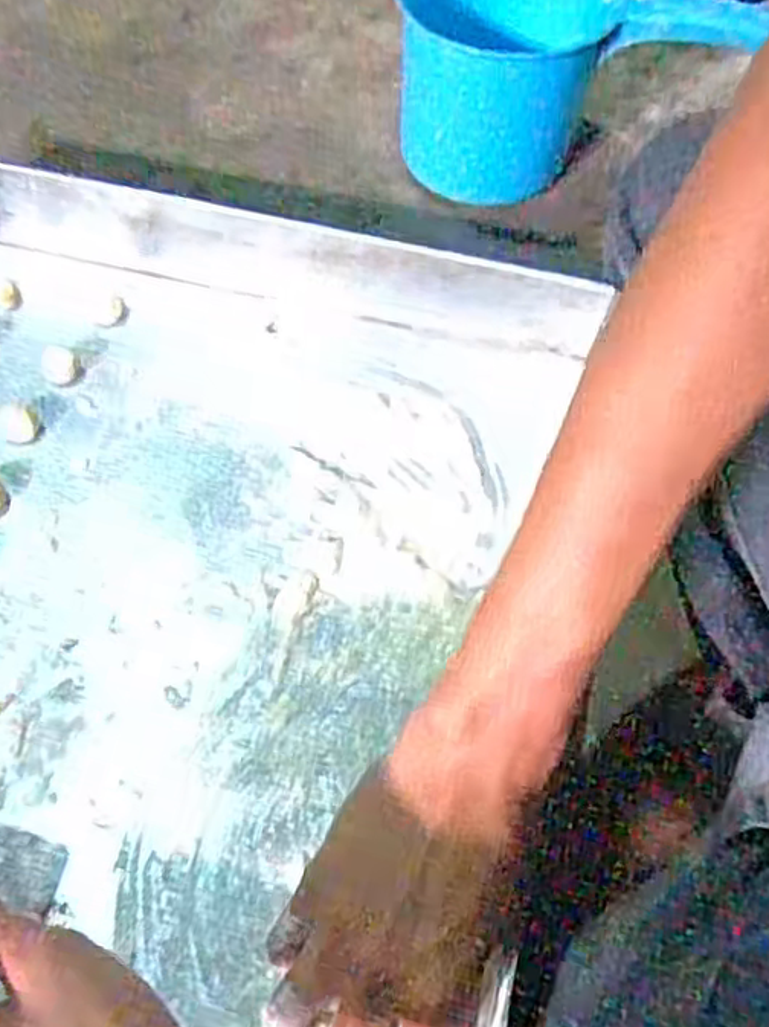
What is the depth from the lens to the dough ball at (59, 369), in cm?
55.6
